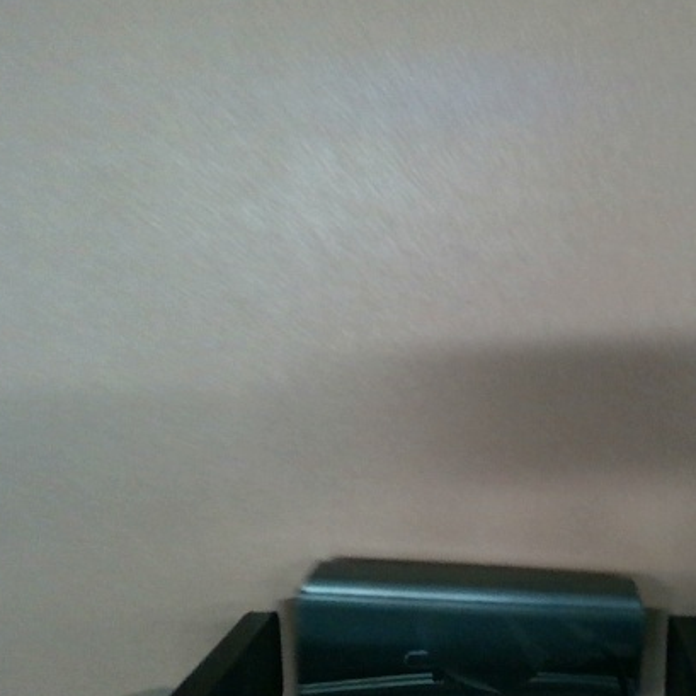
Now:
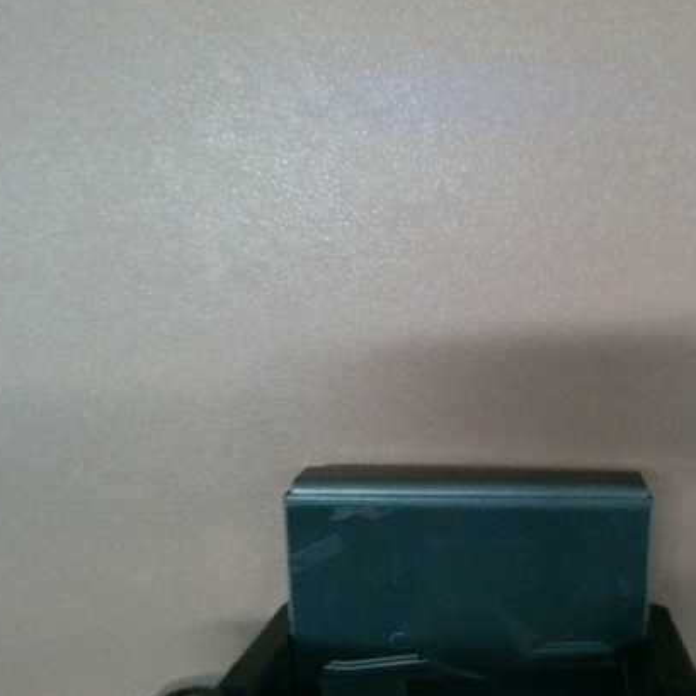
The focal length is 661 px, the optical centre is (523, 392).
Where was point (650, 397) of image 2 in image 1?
[646, 524]
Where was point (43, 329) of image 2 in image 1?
[78, 451]
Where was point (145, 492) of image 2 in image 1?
[169, 602]
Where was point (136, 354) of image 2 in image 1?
[164, 476]
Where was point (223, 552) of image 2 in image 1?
hidden
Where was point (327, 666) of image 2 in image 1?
moved
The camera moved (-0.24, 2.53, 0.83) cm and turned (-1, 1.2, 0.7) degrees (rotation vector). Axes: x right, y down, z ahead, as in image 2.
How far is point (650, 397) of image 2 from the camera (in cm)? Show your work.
In image 1: (646, 524)
Lens distortion: small
Without the rotation = (646, 524) rotated by (1, -1.2, -0.7) degrees = (633, 510)
Disparity in y = 510 - 397 = 113 px
Pixels from centre = 510 - 392 = 118 px
Depth = (focal length × move down - pixels from centre × move ahead) / disparity = (661 × 2.53 - 118 × 0.83) / 113 = (1672.33 - 97.94) / 113 = 1574.39 / 113 = 13.9 cm
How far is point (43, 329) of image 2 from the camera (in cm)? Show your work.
In image 1: (78, 451)
Lens distortion: small
Without the rotation = (78, 451) rotated by (1, -1.2, -0.7) degrees = (59, 446)
Disparity in y = 446 - 329 = 117 px
Pixels from centre = 446 - 392 = 54 px
Depth = (focal length × move down - pixels from centre × move ahead) / disparity = (661 × 2.53 - 54 × 0.83) / 117 = (1672.33 - 44.82) / 117 = 1627.51 / 117 = 13.9 cm
